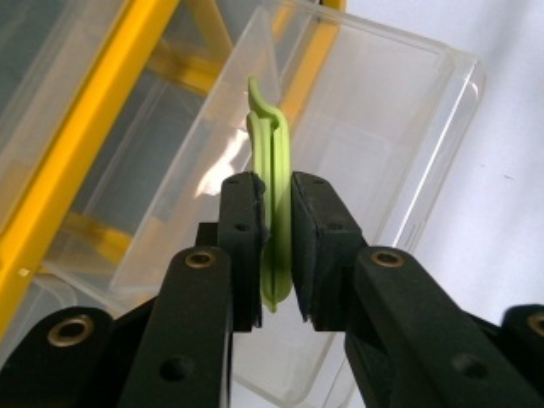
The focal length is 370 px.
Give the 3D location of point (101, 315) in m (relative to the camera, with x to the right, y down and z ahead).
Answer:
(-0.030, 0.019, 0.062)

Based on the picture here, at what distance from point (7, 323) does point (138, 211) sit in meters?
0.200

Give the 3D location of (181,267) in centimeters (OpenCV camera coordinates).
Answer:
(-1.8, 1.2, 7.0)

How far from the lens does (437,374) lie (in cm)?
5.0

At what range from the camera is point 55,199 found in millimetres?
110

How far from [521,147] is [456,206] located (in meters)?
0.069

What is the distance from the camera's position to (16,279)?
4.21 inches

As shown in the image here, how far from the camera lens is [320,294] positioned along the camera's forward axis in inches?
3.30

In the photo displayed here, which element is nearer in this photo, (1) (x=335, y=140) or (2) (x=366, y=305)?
(2) (x=366, y=305)

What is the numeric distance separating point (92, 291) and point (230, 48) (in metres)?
0.134

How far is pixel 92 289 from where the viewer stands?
11.5 centimetres

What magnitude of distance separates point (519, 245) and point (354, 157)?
0.139 meters

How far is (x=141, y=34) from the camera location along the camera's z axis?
12.0 centimetres

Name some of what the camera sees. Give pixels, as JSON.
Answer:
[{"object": "clear drawer", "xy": [364, 138]}]

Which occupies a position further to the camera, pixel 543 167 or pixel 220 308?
pixel 543 167

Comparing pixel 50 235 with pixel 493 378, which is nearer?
pixel 493 378

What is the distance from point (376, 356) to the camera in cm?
7.3

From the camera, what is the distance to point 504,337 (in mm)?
64
